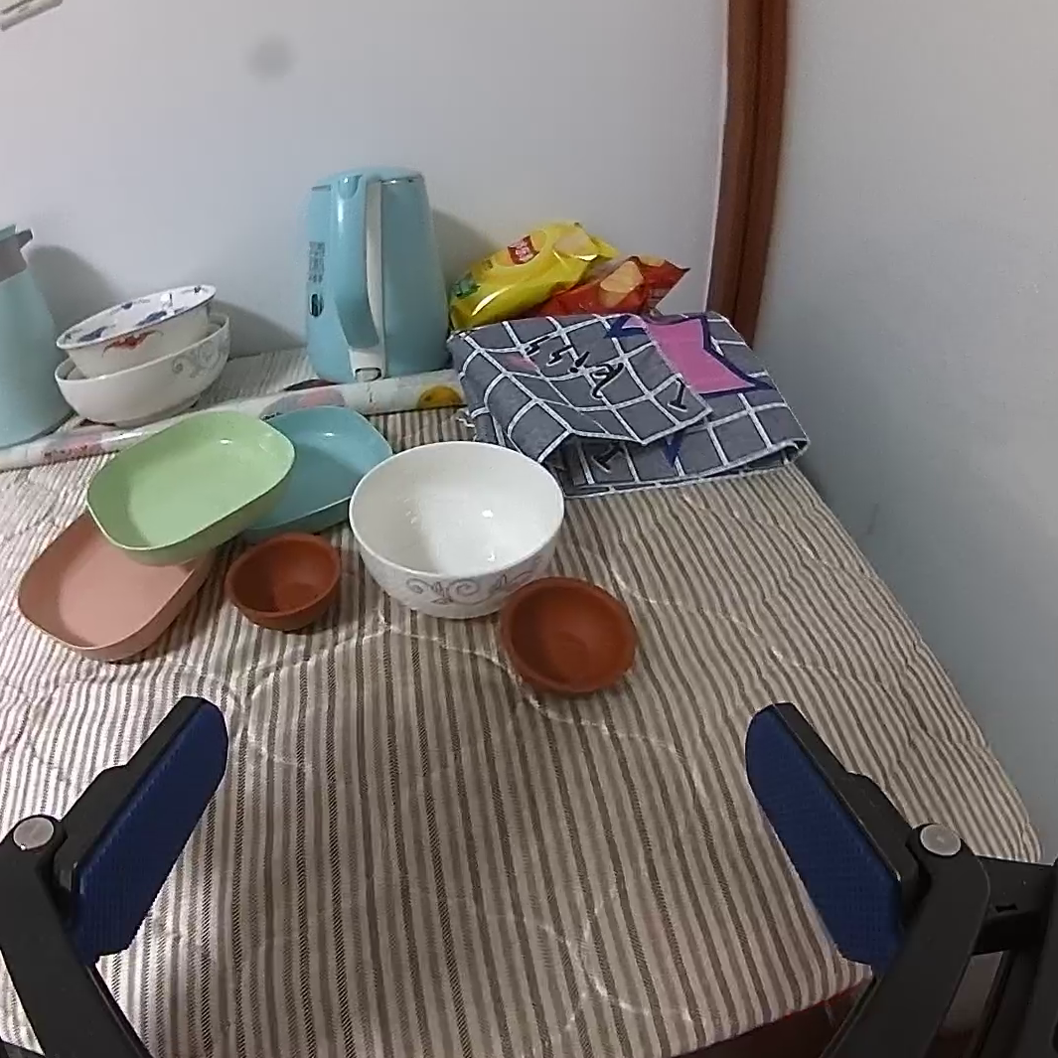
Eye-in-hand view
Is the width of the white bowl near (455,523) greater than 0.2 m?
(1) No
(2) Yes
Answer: 1
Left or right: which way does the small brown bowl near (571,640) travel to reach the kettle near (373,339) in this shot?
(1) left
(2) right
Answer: 1
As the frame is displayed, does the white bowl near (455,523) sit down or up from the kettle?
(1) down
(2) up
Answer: 1
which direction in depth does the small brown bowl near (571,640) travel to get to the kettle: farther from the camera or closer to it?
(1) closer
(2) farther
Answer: 2
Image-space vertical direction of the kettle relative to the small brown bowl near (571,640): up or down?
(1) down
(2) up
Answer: 2
